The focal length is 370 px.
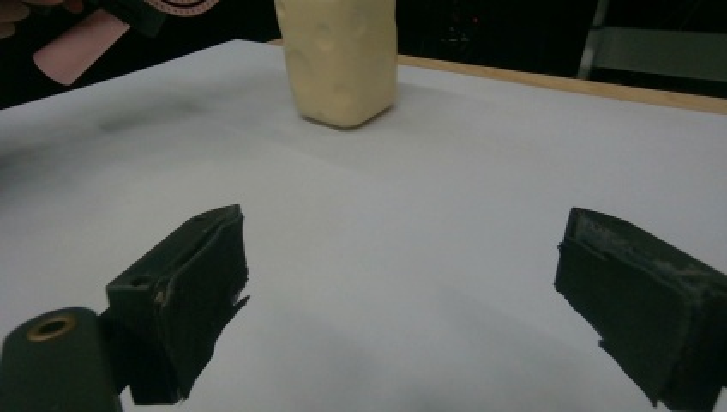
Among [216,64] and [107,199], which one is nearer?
[107,199]

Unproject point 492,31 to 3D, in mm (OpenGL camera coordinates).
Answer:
(625, 831, -1776)

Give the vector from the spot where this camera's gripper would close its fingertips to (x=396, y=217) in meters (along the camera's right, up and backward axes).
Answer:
(0.013, -0.001, -0.125)

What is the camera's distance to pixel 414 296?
7.40 inches

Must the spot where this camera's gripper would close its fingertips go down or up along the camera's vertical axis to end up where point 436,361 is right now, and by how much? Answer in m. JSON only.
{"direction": "down", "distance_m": 0.060}

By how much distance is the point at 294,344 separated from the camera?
6.77 inches

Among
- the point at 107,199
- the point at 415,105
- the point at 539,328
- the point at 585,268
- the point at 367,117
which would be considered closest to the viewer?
the point at 585,268

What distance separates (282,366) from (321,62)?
0.234 m

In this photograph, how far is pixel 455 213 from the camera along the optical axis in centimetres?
23.6

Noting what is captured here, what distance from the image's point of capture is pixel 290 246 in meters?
0.224

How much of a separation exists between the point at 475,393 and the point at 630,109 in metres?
0.315

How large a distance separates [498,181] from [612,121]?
0.474 ft

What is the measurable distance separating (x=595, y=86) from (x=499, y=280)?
35.9 cm

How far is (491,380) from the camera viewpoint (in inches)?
5.96

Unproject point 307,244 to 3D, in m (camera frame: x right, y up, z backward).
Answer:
(-0.033, -0.024, -0.224)

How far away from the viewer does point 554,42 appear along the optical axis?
1458 millimetres

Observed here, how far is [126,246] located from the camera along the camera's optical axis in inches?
9.31

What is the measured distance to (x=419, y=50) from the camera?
5.276 ft

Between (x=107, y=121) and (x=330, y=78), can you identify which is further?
(x=107, y=121)

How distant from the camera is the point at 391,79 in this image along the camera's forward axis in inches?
13.55

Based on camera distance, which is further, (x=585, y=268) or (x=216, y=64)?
(x=216, y=64)

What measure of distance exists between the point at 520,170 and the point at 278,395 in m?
0.214

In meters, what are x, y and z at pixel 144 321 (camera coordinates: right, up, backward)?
(-0.035, -0.019, -0.060)

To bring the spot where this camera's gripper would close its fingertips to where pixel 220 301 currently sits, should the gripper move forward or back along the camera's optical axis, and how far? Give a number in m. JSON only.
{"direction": "back", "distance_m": 0.034}

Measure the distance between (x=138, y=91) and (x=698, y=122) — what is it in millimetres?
596

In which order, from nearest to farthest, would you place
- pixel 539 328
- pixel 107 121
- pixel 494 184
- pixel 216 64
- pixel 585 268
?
pixel 585 268, pixel 539 328, pixel 494 184, pixel 107 121, pixel 216 64

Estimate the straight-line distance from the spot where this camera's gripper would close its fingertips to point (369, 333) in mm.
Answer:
81
